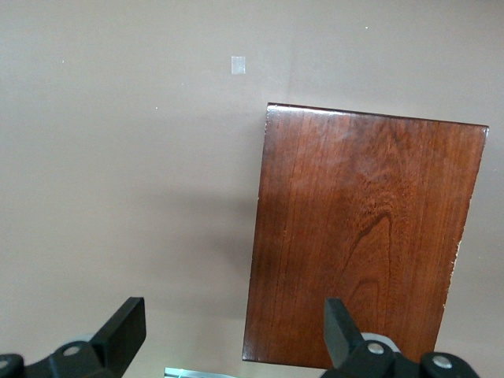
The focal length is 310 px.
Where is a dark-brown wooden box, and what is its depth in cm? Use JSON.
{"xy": [365, 193], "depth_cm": 36.6}
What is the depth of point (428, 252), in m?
0.378
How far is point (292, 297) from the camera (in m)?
0.396
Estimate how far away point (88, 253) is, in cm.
61.6
